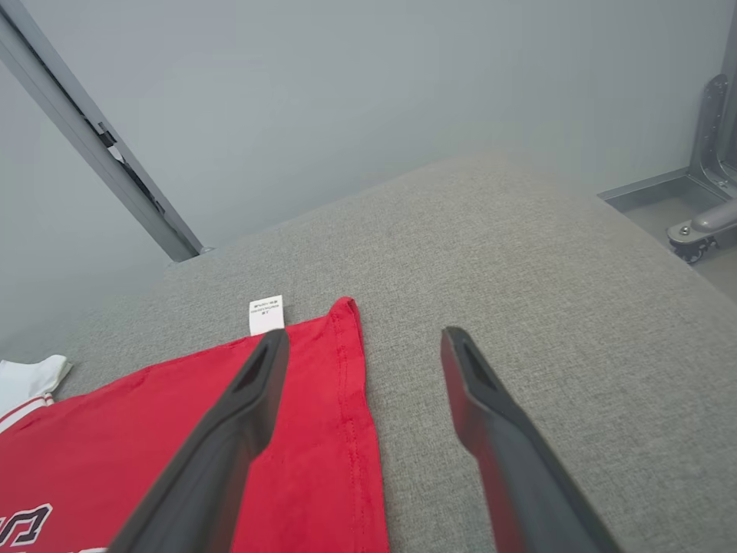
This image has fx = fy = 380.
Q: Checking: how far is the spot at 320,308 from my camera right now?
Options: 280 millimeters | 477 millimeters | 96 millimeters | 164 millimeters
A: 280 millimeters
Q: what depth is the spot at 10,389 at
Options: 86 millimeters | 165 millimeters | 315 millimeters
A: 315 millimeters
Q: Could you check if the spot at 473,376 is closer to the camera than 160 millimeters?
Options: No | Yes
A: Yes
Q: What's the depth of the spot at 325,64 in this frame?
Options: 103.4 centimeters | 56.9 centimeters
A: 56.9 centimeters
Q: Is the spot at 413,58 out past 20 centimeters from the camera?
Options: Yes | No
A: Yes
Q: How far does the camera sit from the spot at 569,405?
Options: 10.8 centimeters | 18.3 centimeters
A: 18.3 centimeters
